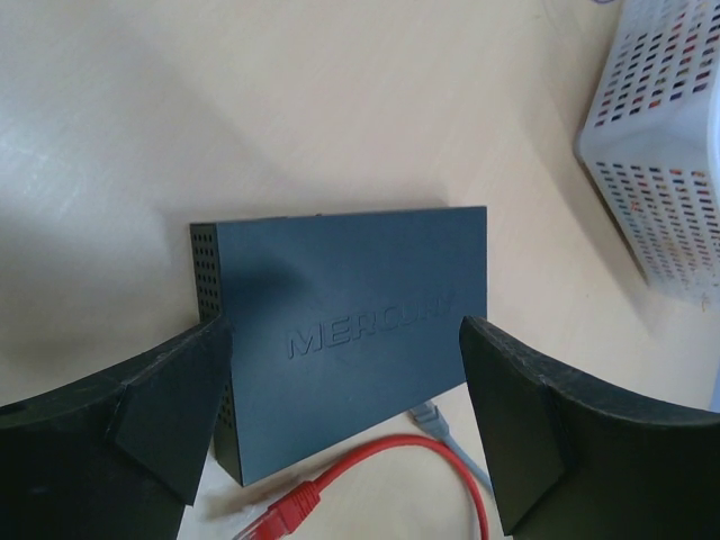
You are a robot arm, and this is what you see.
Prompt: For this photo, is the spot at pixel (x=191, y=353) or the spot at pixel (x=542, y=503) closer to the camera?
Response: The spot at pixel (x=542, y=503)

Prompt: Where along the depth axis is the spot at pixel (x=392, y=154), counting from the camera?
Response: 23.2 centimeters

Prompt: Distance between the spot at pixel (x=601, y=504) and the spot at pixel (x=542, y=503) please
Response: 2.2 centimeters

Prompt: how far away is the spot at pixel (x=317, y=512) from the camera in this shot
Response: 21.8 centimeters

